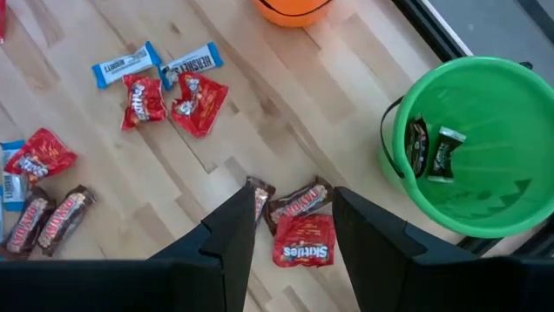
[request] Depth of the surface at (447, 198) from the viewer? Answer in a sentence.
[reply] The camera is separated from the surface at (447, 198) by 35.1 cm.
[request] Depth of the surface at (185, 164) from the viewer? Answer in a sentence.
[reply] The camera is separated from the surface at (185, 164) by 38.9 cm.
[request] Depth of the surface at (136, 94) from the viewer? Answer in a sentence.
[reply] The camera is separated from the surface at (136, 94) by 37.6 cm.
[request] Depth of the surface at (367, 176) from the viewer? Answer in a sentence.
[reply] The camera is separated from the surface at (367, 176) by 39.0 cm.
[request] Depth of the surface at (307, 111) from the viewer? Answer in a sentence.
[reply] The camera is separated from the surface at (307, 111) by 39.6 cm.
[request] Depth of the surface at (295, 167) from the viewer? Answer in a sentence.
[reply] The camera is separated from the surface at (295, 167) by 39.0 cm.
